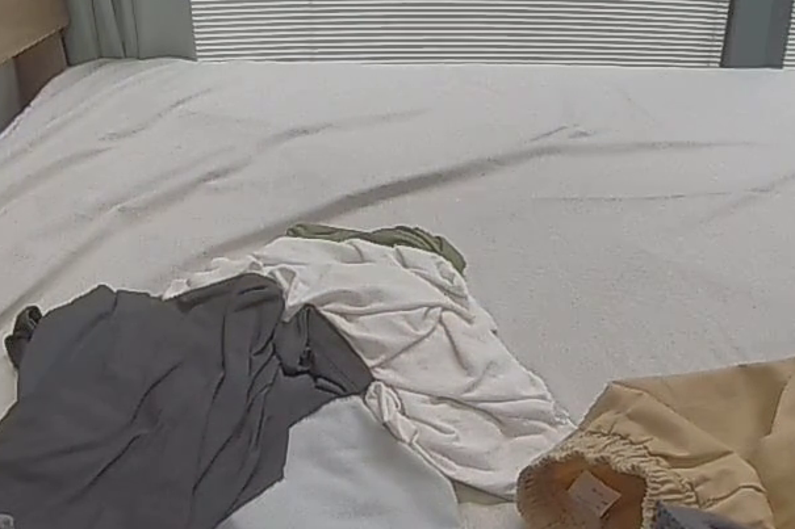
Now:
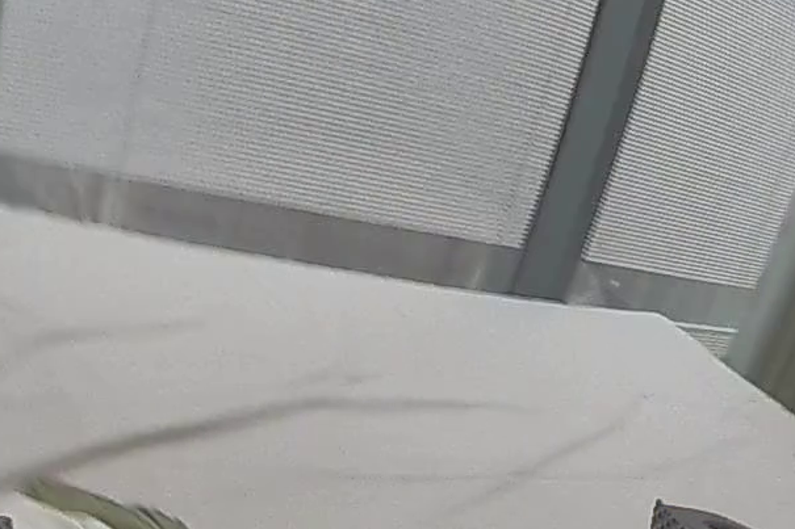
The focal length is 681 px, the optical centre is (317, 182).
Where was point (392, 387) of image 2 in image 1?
[618, 137]
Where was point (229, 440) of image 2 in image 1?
[469, 185]
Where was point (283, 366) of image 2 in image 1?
[509, 131]
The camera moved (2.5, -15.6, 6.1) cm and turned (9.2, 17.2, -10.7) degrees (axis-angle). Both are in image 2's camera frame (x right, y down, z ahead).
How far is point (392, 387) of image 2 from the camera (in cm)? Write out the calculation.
In image 1: (618, 137)
Lens distortion: too large to triangulate
Depth by eye ≈ 99.6 cm
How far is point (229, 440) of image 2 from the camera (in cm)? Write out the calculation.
In image 1: (469, 185)
Lens distortion: too large to triangulate
Depth by eye ≈ 76.8 cm
